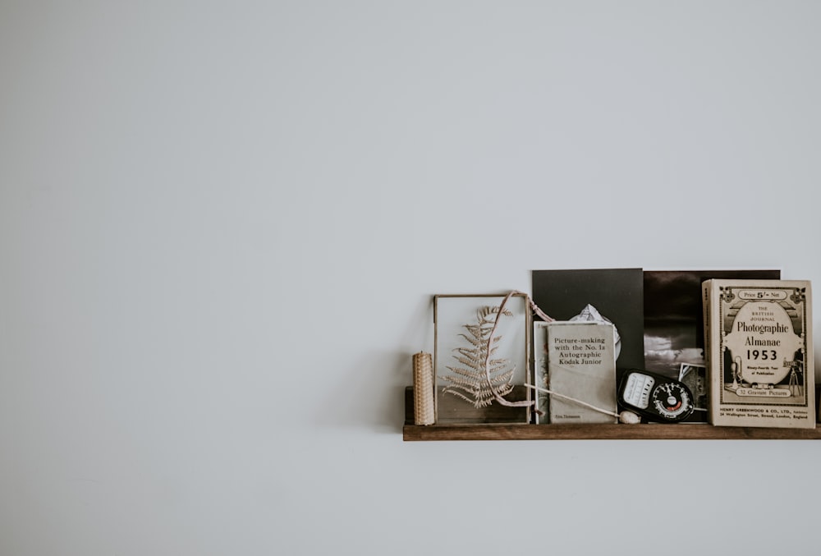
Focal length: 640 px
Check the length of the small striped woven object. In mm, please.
It comes to about 92 mm.
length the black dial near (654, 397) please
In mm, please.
My estimate is 100 mm.
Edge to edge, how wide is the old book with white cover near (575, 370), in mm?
Something like 102 mm.
